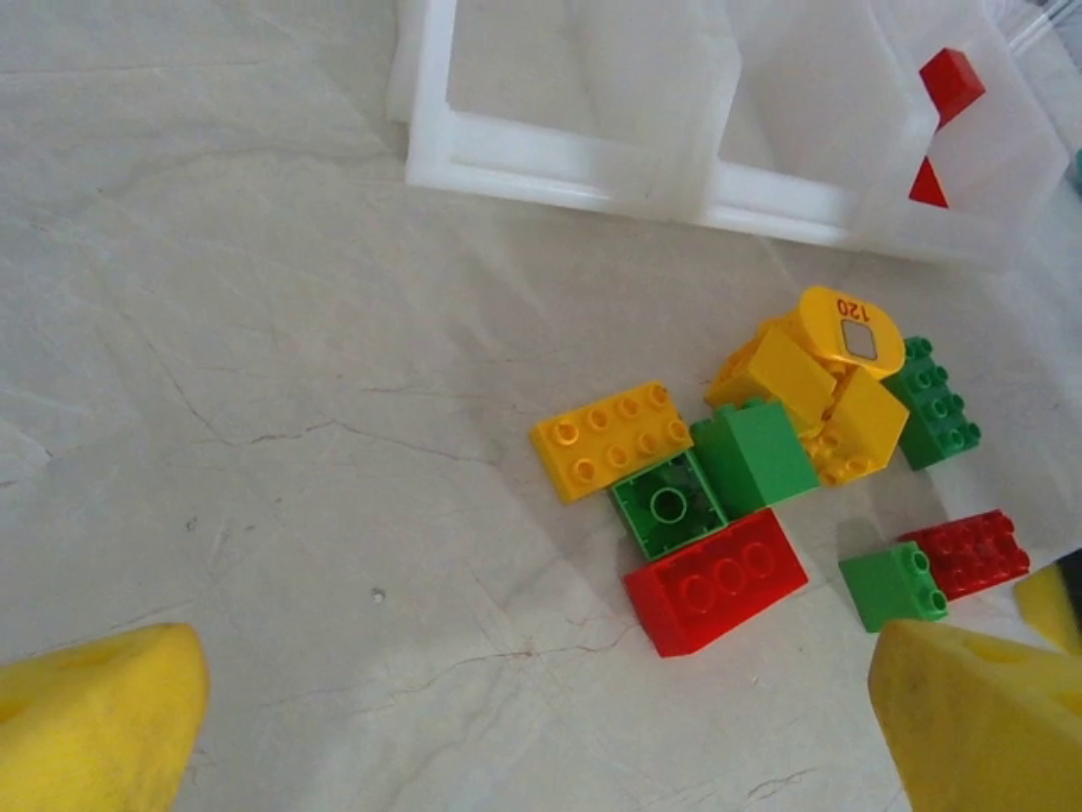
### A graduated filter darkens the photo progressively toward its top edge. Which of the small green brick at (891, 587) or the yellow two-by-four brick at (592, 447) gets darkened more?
the yellow two-by-four brick

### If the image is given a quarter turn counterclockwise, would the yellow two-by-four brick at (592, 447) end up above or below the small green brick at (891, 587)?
below

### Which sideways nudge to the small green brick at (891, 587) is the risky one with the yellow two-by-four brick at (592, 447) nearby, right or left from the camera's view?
left

